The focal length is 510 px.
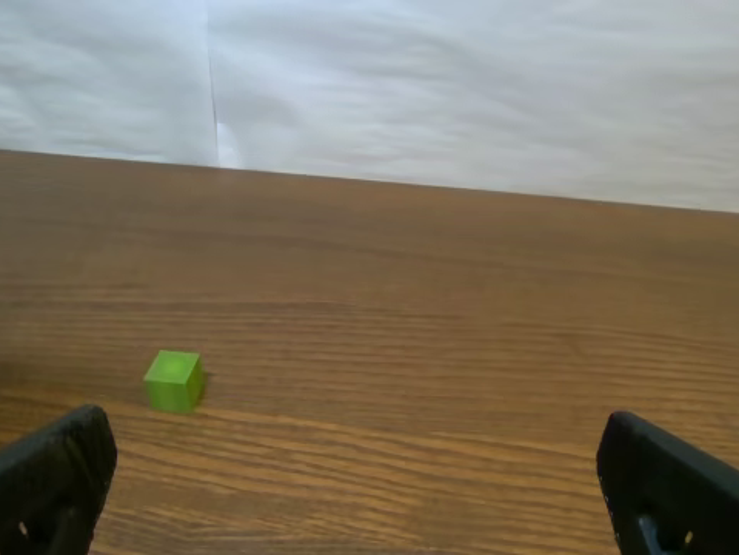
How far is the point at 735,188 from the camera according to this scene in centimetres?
61.0

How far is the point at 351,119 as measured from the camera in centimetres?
59.6

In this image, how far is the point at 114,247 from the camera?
1.531 feet

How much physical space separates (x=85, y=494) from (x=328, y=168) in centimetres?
57.0

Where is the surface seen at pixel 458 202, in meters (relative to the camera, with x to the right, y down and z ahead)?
(0.103, -0.088, 0.597)

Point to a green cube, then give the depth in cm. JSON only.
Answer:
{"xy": [174, 381], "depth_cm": 30.2}

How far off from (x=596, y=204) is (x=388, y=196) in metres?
0.253

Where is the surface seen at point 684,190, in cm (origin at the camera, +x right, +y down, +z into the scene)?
(37.8, -10.5, 61.6)

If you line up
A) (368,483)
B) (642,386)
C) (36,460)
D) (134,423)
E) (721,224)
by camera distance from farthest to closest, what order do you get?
(721,224) → (642,386) → (134,423) → (368,483) → (36,460)

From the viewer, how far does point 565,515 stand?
0.892ft

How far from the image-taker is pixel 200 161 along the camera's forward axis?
63.7 cm

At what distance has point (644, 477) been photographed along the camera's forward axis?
0.084 m

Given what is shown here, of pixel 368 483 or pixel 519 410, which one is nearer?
pixel 368 483

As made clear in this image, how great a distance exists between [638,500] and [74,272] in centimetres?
46.0

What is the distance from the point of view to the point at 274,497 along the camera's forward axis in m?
0.268

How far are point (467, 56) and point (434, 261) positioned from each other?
23.8 centimetres

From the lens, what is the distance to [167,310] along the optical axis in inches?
15.52

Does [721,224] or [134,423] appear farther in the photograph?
[721,224]
